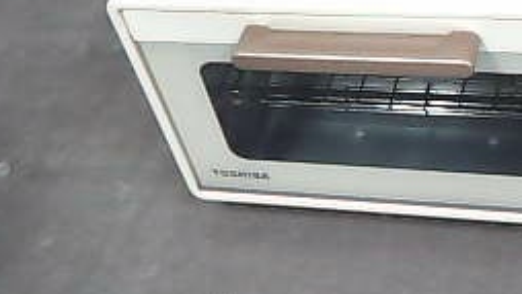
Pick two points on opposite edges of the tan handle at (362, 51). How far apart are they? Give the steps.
Physical size ≈ 13.1 cm
Opposite edges: (235, 48), (475, 55)
Size in pixels = √((475 − 235)² + (55 − 48)²) = 240 px
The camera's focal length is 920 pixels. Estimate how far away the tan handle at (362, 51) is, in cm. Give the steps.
Depth = focal length × physical size ÷ size in pixels = 920 × 13.1 ÷ 240 = 50.2 cm
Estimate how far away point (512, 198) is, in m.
0.599
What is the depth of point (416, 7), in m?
0.487
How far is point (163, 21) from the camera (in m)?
0.525
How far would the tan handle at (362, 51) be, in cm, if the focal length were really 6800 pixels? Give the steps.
Depth = focal length × physical size ÷ size in pixels = 6800 × 13.1 ÷ 240 = 371.2 cm
